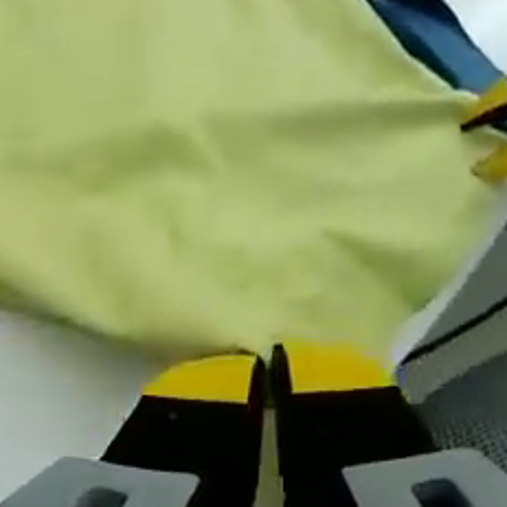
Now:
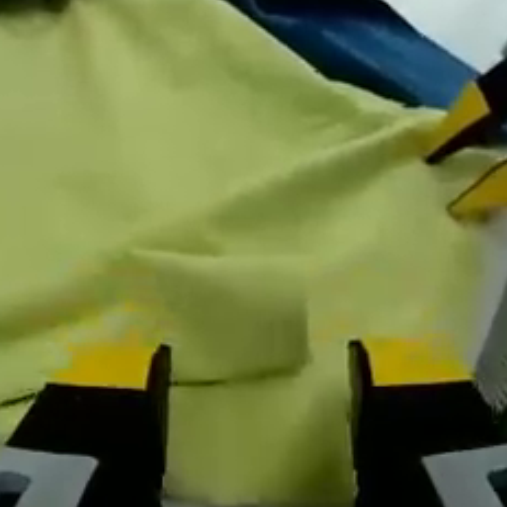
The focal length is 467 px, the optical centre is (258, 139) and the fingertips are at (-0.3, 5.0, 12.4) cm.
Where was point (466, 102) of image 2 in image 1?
[497, 90]
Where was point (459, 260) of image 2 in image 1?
[470, 205]
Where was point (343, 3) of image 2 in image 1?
[423, 2]
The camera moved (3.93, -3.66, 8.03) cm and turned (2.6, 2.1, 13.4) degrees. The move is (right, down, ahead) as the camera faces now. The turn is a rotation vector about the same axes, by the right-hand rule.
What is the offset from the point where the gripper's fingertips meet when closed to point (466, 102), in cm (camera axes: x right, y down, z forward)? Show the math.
In image 1: (497, 90)
Lens distortion: too large to triangulate
Depth: about 22.1 cm
Right of the camera: about 10.6 cm
Down from the camera: about -1.9 cm
Offset = (right, down, depth) - fingertips = (10.6, -1.9, 22.1) - (-0.3, 5.0, 12.4) = (10.9, -6.9, 9.7) cm
Between the fingers? no
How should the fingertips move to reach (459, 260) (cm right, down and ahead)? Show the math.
In image 1: (470, 205)
Lens distortion: too large to triangulate
Depth: about 20.4 cm
Right of the camera: about 9.7 cm
Down from the camera: about 5.8 cm
Offset = (right, down, depth) - fingertips = (9.7, 5.8, 20.4) - (-0.3, 5.0, 12.4) = (10.0, 0.8, 8.0) cm
Between the fingers? no
